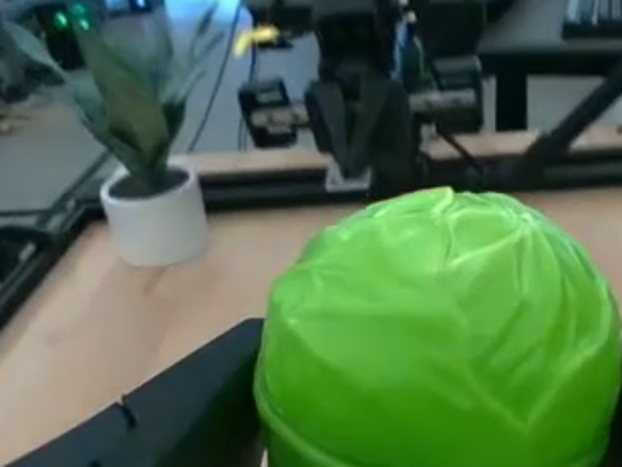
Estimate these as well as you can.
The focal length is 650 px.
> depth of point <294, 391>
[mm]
78 mm
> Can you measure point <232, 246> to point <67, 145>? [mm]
3197 mm
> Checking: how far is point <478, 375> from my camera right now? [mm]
69 mm
